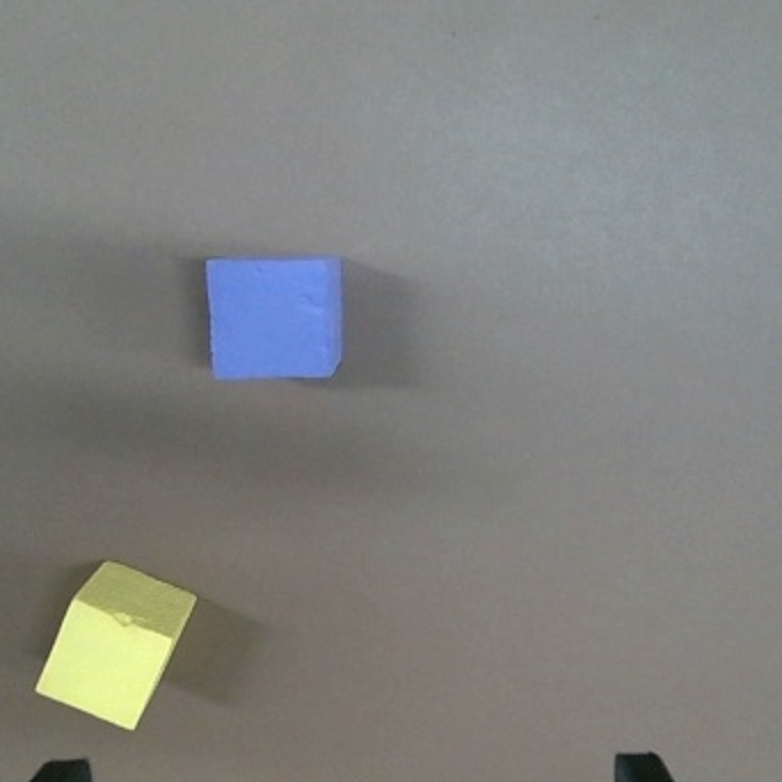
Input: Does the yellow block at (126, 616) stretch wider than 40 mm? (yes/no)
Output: yes
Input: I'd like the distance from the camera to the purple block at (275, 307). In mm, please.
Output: 435 mm
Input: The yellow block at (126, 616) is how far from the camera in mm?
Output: 484 mm
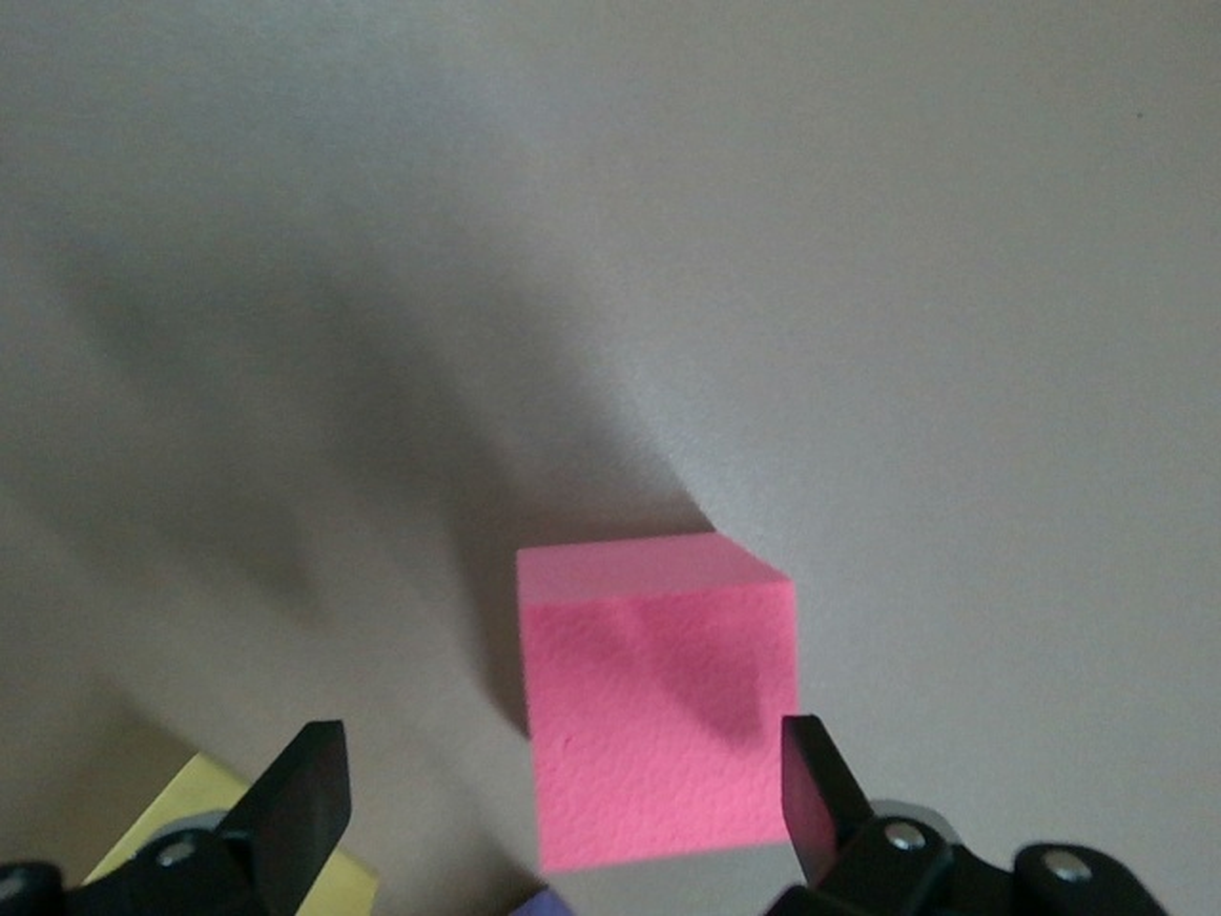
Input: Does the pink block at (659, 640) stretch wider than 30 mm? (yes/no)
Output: yes
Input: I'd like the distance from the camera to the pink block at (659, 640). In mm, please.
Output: 156 mm
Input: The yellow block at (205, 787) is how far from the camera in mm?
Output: 200 mm
